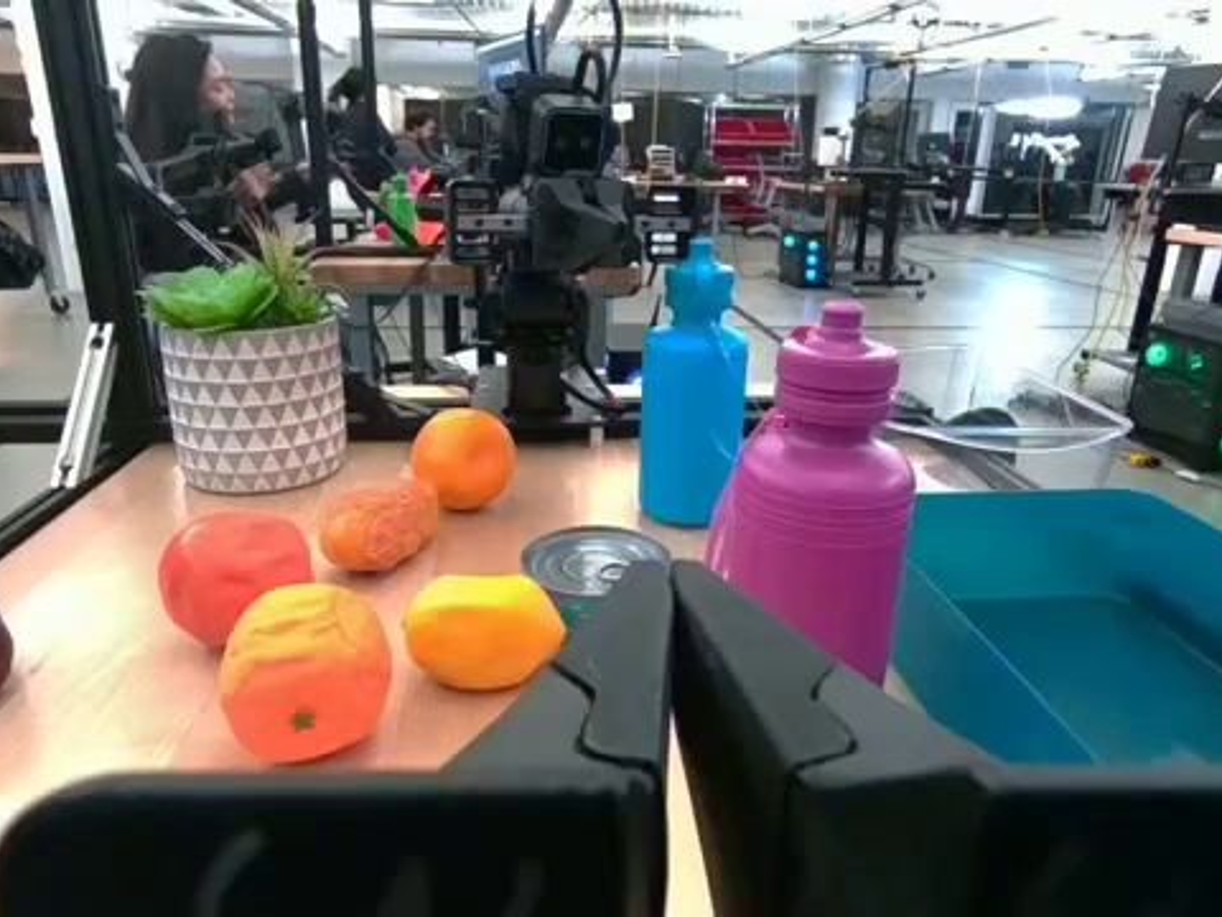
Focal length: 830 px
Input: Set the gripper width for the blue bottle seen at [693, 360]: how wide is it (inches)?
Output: 2.7 inches
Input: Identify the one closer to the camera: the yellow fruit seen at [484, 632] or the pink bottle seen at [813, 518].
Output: the pink bottle
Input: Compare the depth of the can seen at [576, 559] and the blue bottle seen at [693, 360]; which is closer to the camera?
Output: the can
